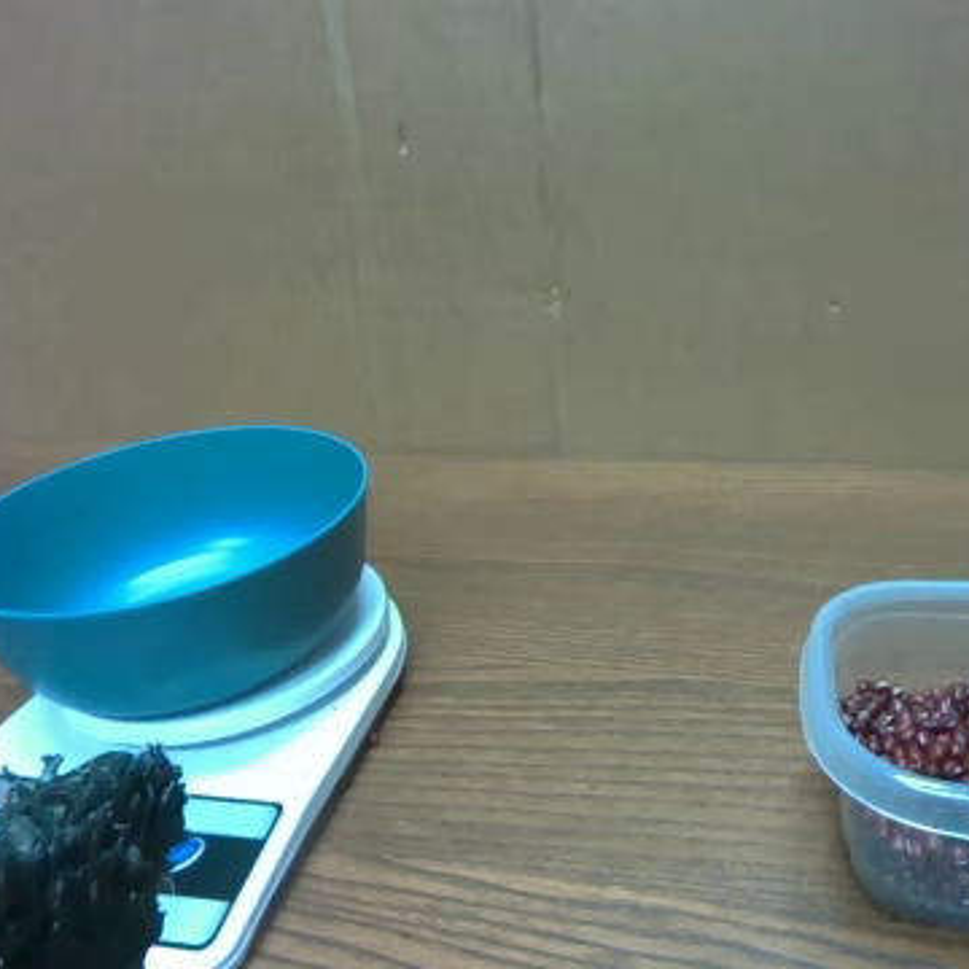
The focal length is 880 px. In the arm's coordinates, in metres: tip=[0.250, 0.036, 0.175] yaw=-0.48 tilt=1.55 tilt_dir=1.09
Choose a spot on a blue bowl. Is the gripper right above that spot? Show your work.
Blue bowl: at (222, 588)
Where the gripper would land: below the image
Error right in the image ≈ -0.140 m
Error up in the image ≈ 0.190 m
Image right, in the arm's axes = (cos(yaw), sin(yaw)) = (cos(-0.48), sin(-0.48)) = (0.887, -0.462)
Image up, in the arm's axes = (-sin(yaw), cos(yaw)) = (0.462, 0.887)
Move = error right × image right + error up × image up = -0.140 × (0.887, -0.462) + 0.190 × (0.462, 0.887) = (-0.036, 0.233) m
New position = tip + move = (0.250, 0.036) + (-0.036, 0.233) = (0.214, 0.269) m
Length of the move = √((-0.036)² + 0.233²) = 0.236 m
Lined up (within 0.02 m)? 0.236 ≥ 0.02, so no
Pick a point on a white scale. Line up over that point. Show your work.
White scale: at (265, 752)
Where the gripper would land: below the image
Error right in the image ≈ -0.142 m
Error up in the image ≈ 0.191 m
Image right, in the arm's axes = (cos(yaw), sin(yaw)) = (cos(-0.48), sin(-0.48)) = (0.887, -0.462)
Image up, in the arm's axes = (-sin(yaw), cos(yaw)) = (0.462, 0.887)
Move = error right × image right + error up × image up = -0.142 × (0.887, -0.462) + 0.191 × (0.462, 0.887) = (-0.038, 0.235) m
New position = tip + move = (0.250, 0.036) + (-0.038, 0.235) = (0.212, 0.271) m
Length of the move = √((-0.038)² + 0.235²) = 0.238 m
Lined up already (within 0.02 m)? 0.238 ≥ 0.02, so no
